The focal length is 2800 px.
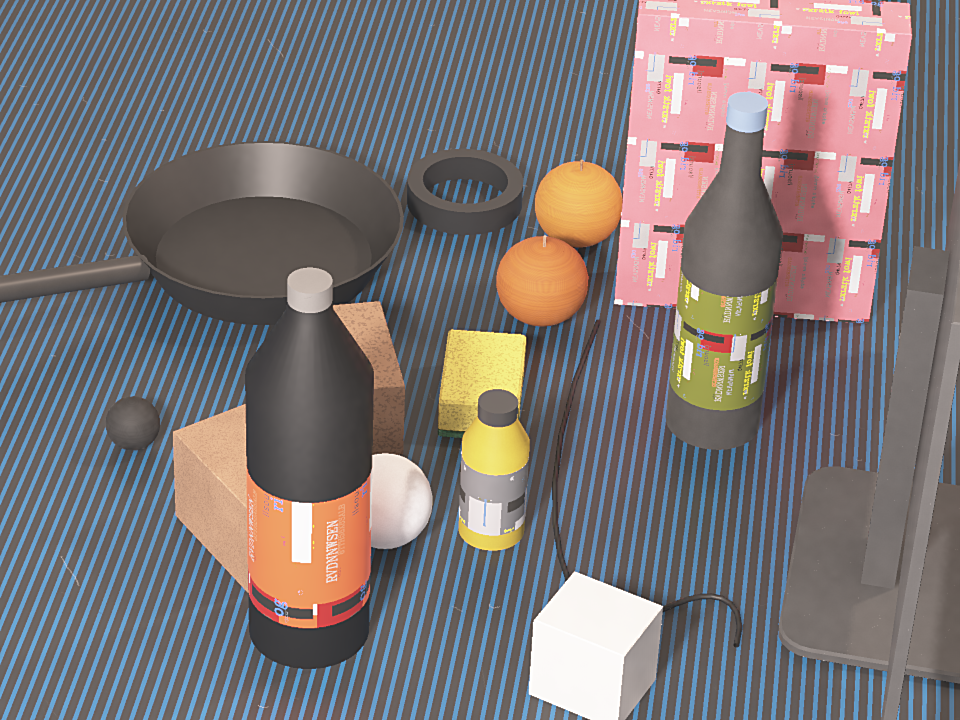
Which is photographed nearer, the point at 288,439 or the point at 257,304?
the point at 288,439

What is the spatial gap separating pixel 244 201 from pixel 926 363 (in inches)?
29.52

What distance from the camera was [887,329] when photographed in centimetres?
237.4

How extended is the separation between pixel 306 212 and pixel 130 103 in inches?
9.80

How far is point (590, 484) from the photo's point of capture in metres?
2.193

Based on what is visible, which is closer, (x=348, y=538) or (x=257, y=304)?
(x=348, y=538)

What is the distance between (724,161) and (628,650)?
0.398 m

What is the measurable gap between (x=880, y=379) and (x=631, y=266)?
22.9cm

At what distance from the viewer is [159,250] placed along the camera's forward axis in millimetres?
2420

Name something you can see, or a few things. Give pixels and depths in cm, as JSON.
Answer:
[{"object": "box", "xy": [595, 649], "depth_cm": 194.2}, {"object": "bottle", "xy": [494, 474], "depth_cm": 208.1}]

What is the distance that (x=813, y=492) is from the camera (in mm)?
2180

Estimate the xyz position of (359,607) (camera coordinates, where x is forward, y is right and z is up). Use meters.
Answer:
(2.005, -0.086, -0.177)

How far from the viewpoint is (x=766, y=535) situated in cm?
215.2

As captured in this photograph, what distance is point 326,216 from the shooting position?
2.471 meters

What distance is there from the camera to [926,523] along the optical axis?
1.695 m

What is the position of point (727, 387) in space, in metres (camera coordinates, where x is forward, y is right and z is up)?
(2.197, 0.194, -0.022)

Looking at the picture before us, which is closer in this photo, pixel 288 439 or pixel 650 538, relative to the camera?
pixel 288 439

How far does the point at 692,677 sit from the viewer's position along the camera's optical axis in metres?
2.022
